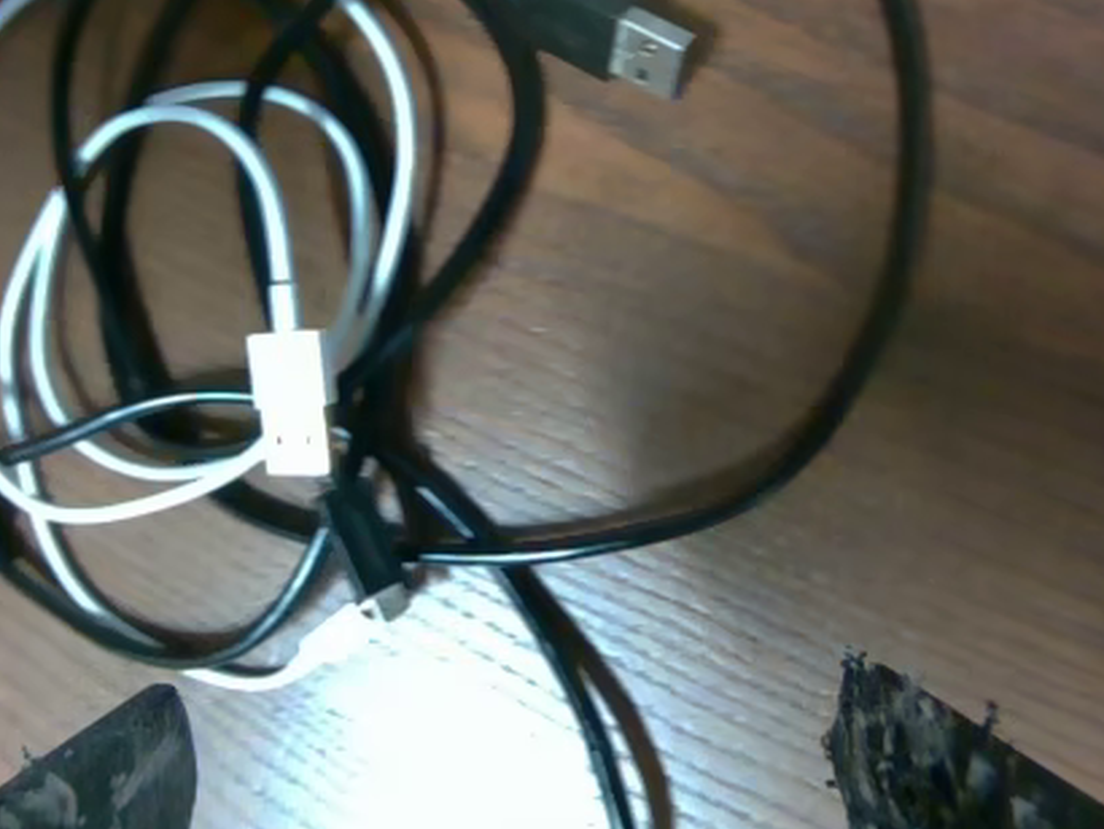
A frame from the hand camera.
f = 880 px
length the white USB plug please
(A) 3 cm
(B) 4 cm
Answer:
A
